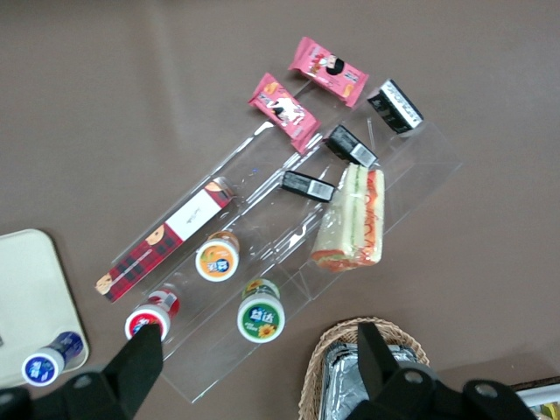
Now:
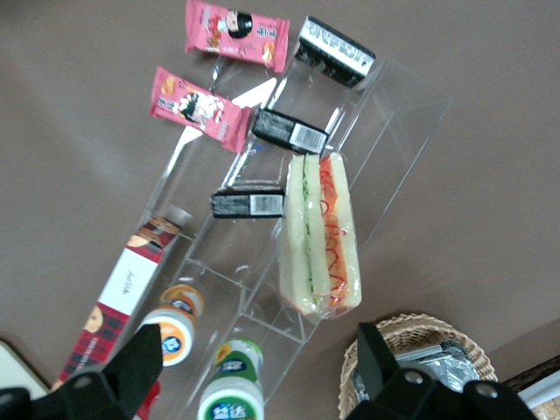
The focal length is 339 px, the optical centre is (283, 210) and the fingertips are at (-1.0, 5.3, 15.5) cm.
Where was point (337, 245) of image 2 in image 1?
[372, 223]
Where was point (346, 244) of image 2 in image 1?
[377, 225]
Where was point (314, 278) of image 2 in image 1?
[355, 236]
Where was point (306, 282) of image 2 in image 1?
[350, 237]
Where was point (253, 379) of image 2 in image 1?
[280, 302]
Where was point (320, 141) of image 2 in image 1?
[370, 160]
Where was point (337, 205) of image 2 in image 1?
[376, 201]
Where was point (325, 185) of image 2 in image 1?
[370, 187]
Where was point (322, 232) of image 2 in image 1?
[363, 214]
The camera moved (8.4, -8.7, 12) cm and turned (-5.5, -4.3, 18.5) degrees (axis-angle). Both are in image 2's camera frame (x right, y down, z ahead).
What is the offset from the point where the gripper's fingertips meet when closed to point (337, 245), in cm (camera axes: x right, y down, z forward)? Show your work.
Same point in image 1: (372, 223)
Lens distortion: small
Without the rotation = (372, 223) rotated by (5.5, 4.3, -18.5) degrees = (394, 157)
Shift in y = 157 − 245 = -88 px
Pixels from centre = 157 − 210 = -53 px
Depth = (focal length × move down − pixels from centre × move ahead) ÷ shift = (339 × (-8.7) − (-53) × 12) ÷ (-88) = (-2949.3 − (-636)) ÷ (-88) = -2313.3 ÷ (-88) = 26.3 cm
Right of the camera = (x − centre x) × depth ÷ focal length = (337 − 283) × 26.3 ÷ 339 = 4.2 cm
Down from the camera = (y − centre y) × depth ÷ focal length = (245 − 210) × 26.3 ÷ 339 = 2.7 cm
Offset = (right, down, depth) − fingertips = (4.2, 2.7, 26.3) − (-1.0, 5.3, 15.5) = (5.2, -2.6, 10.8) cm
Between the fingers? no
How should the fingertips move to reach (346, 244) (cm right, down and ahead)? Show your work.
Same point in image 1: (377, 225)
Lens distortion: small
Without the rotation = (377, 225) rotated by (5.5, 4.3, -18.5) degrees = (400, 157)
Shift in y = 157 − 244 = -87 px
Pixels from centre = 157 − 210 = -53 px
Depth = (focal length × move down − pixels from centre × move ahead) ÷ shift = (339 × (-8.7) − (-53) × 12) ÷ (-87) = (-2949.3 − (-636)) ÷ (-87) = -2313.3 ÷ (-87) = 26.6 cm
Right of the camera = (x − centre x) × depth ÷ focal length = (346 − 283) × 26.6 ÷ 339 = 4.9 cm
Down from the camera = (y − centre y) × depth ÷ focal length = (244 − 210) × 26.6 ÷ 339 = 2.7 cm
Offset = (right, down, depth) − fingertips = (4.9, 2.7, 26.6) − (-1.0, 5.3, 15.5) = (5.9, -2.6, 11.1) cm
Between the fingers? no
